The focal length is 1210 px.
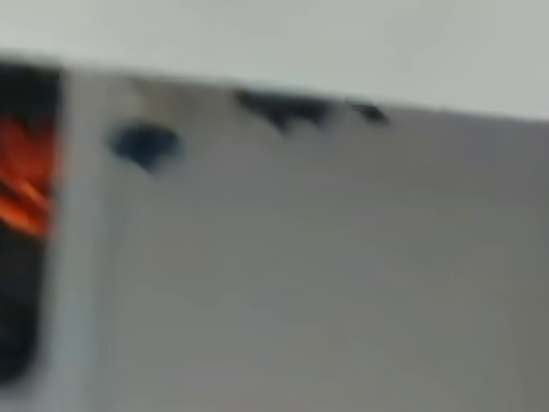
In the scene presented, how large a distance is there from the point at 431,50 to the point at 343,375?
103.3cm

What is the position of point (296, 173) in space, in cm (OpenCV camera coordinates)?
(2.8, -4.2, 157.2)

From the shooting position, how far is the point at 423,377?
1538 millimetres

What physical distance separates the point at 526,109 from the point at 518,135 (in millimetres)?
933

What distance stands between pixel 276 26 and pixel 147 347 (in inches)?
41.32

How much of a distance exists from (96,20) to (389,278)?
40.30 inches

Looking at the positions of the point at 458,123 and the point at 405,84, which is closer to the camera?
the point at 405,84

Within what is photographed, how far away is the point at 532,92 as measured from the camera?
610 millimetres

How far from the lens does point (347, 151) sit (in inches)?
62.01

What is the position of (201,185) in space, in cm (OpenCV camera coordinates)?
(-9.5, -2.7, 157.1)

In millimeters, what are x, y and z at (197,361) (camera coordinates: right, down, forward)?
(-99, 200, 1543)

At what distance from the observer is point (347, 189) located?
156.8 cm

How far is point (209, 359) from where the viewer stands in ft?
5.063

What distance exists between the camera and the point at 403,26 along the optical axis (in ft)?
1.685

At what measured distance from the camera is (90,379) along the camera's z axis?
1542 millimetres

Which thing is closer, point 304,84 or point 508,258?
point 304,84

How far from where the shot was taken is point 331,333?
1.546 metres

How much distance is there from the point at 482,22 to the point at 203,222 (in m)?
1.088

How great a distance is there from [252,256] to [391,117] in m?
0.251

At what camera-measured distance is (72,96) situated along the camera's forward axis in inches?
62.62
